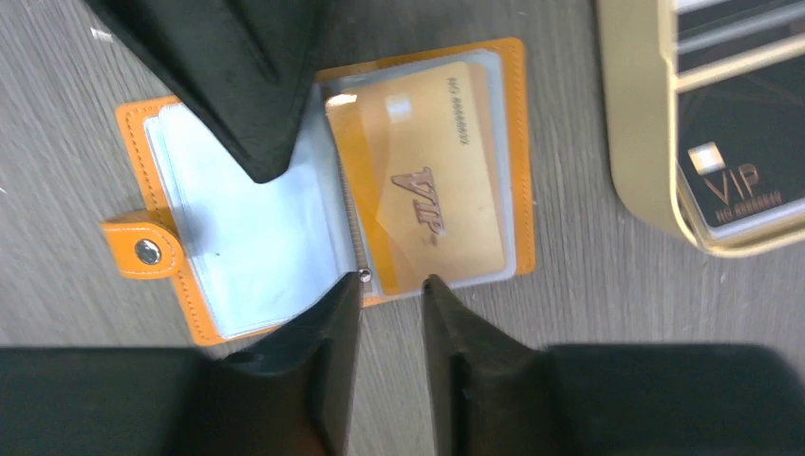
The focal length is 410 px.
What is the depth gap between the gripper fingertips and the card holder near (255, 244), along the approach direction only? (in metres) Just the number.

0.018

How far away is the gold card near (403, 121) from the hand's fingertips? (in metres) Just the number.

0.060

Where does the black VIP card near (741, 114) sit laterally compared with the fingertips? (in metres) Just the number. Use signs: + is right.

0.133

Should you shift left or right to be lined up with the card holder near (255, 244)?

left

How far must the jaws travel forward to reach the level of the black VIP card near (741, 114)? (in metres) Just the number.

0.050

